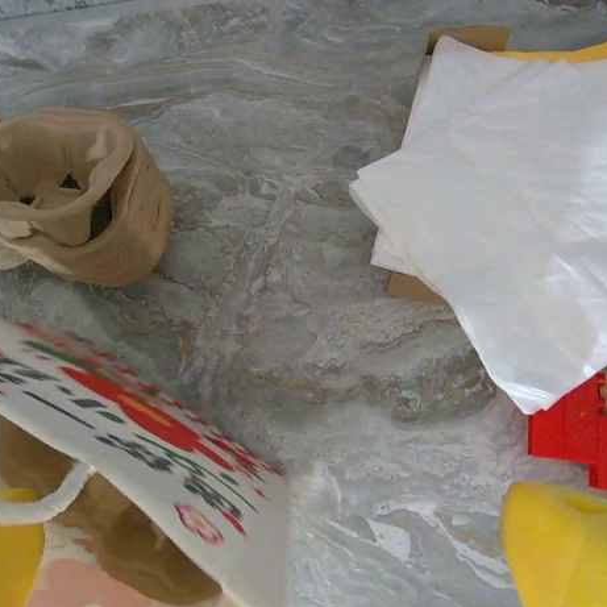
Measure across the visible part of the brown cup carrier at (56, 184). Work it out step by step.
Real size ≈ 10.9 cm
Endpoints: (21, 255), (93, 111)
Size in the image = sqrt((93 - 21)^2 + (255 - 111)^2) = 161 px
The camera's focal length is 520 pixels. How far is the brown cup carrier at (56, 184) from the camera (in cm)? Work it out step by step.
Distance from the camera = focal length * real size / size in the image = 520 * 10.9 / 161 = 35.2 cm
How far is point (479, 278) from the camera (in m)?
0.349
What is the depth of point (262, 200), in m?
0.454
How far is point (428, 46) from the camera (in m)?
0.408
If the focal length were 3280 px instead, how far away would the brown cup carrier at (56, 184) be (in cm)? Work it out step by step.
Distance from the camera = focal length * real size / size in the image = 3280 * 10.9 / 161 = 222.1 cm
